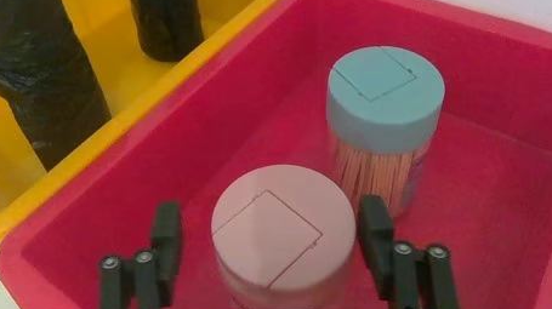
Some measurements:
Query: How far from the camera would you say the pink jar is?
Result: About 6.1 inches from the camera.
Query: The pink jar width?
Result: I'd put it at 1.9 inches.
